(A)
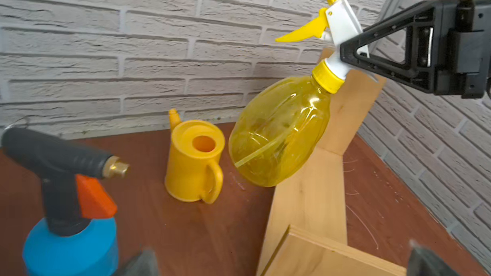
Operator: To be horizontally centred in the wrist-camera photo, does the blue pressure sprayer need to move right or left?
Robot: Right.
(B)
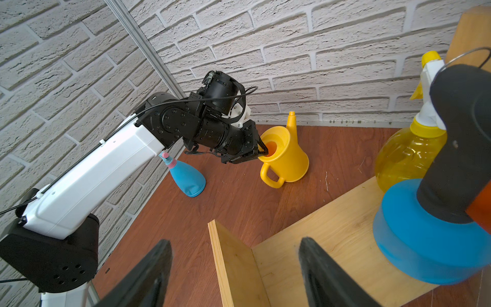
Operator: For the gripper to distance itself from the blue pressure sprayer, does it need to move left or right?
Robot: Left.
